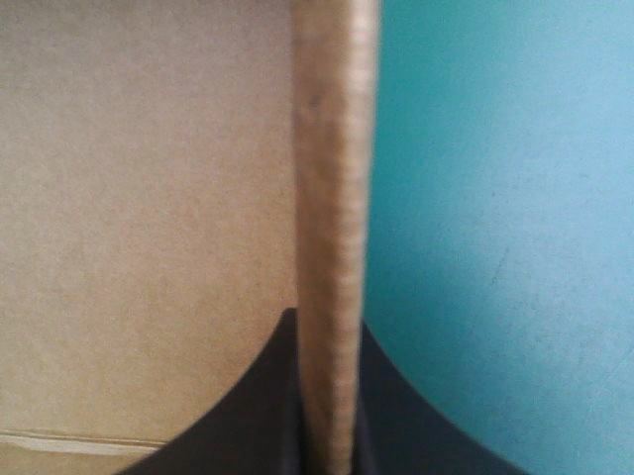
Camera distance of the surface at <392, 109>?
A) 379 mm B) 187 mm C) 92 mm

A)

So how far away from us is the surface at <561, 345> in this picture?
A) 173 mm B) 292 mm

B)

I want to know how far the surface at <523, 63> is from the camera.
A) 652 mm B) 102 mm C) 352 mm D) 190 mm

C)

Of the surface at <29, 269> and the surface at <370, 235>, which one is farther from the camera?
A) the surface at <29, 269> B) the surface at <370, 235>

B)

